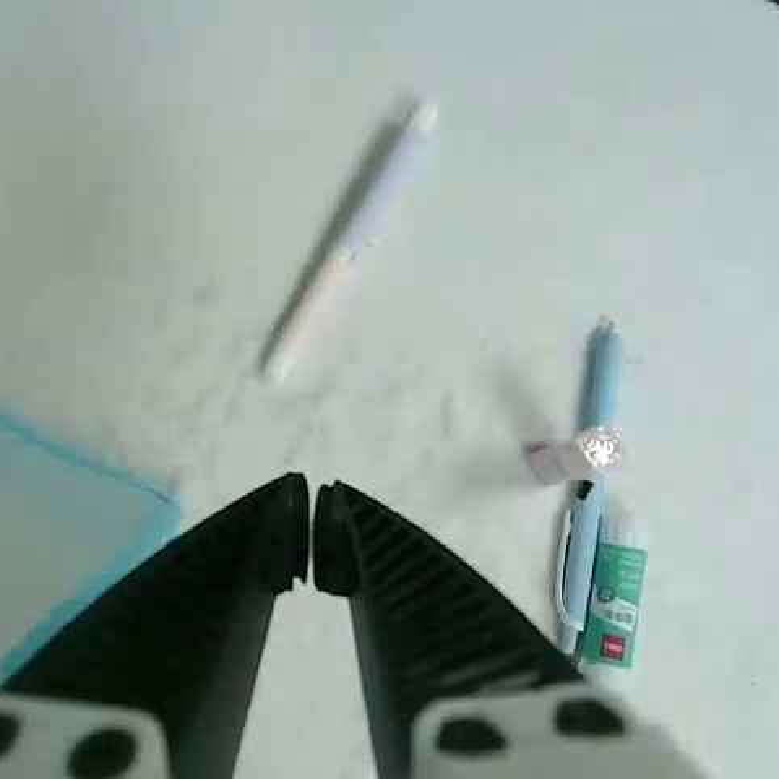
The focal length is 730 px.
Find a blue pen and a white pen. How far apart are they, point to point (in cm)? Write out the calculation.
Blue pen: at (607, 352), depth ≈ 34.2 cm
White pen: at (388, 182), depth ≈ 35.5 cm
Gap across the image ≈ 13.0 cm
Depth gap = 35.5 - 34.2 = 1.3 cm
Total distance = √(gap across the image² + depth gap²) = √(13.0² + 1.3²) = 13.1 cm
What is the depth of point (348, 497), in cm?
13.5
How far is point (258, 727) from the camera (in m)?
0.315
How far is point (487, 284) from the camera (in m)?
0.348
